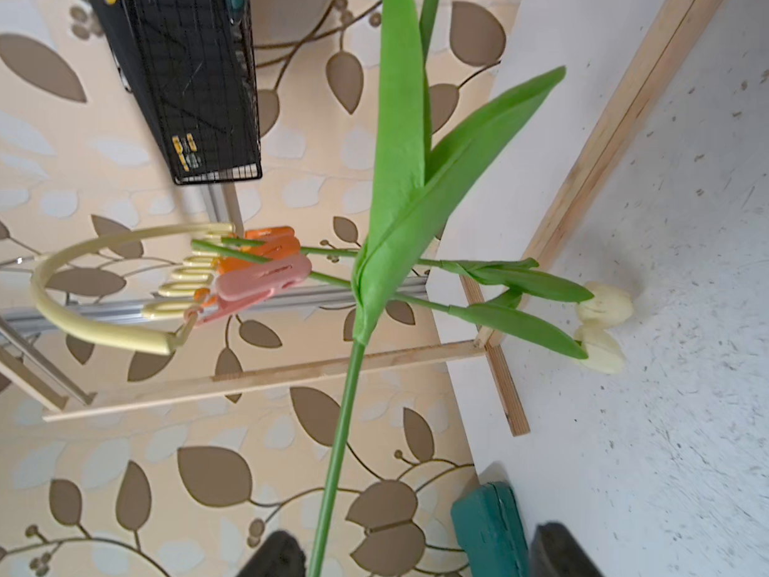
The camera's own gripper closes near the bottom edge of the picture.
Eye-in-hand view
Which way, and how far, should the hand shift sideways to be centered on the white tulip located at column 609, row 309?
170 mm to the right.
the depth at the white tulip located at column 609, row 309?
361 mm.
